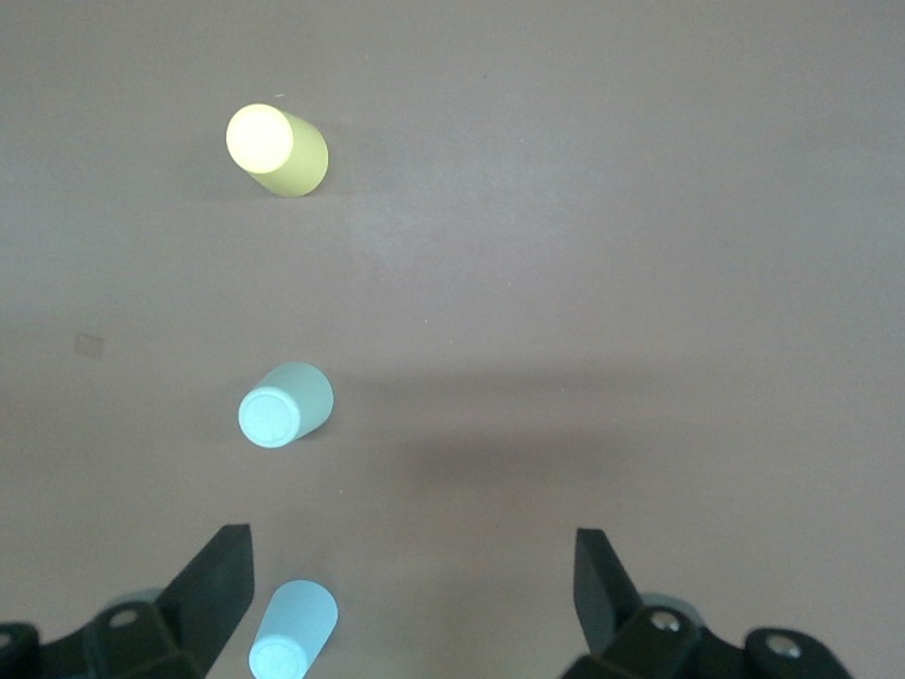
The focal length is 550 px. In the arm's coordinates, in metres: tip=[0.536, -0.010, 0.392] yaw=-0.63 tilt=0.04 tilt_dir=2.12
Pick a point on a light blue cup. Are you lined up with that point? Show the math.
Light blue cup: pixel (290, 402)
Spot straight below the gripper: (456, 361)
Gap right in the picture ≈ -0.145 m
Gap up in the picture ≈ -0.024 m
Picture right, in the arm's axes = (cos(yaw), sin(yaw)) = (cos(-0.63), sin(-0.63)) = (0.808, -0.589)
Picture up, in the arm's axes = (-sin(yaw), cos(yaw)) = (0.589, 0.808)
Move = gap right * picture right + gap up * picture up = -0.145 * (0.808, -0.589) + (-0.024) * (0.589, 0.808) = (-0.131, 0.066) m
Goal = tip + move = (0.536, -0.010) + (-0.131, 0.066) = (0.405, 0.056) m
Distance to move = sqrt((-0.131)^2 + 0.066^2) = 0.147 m
Lined up (within 0.02 m)? 0.147 >= 0.02, so no
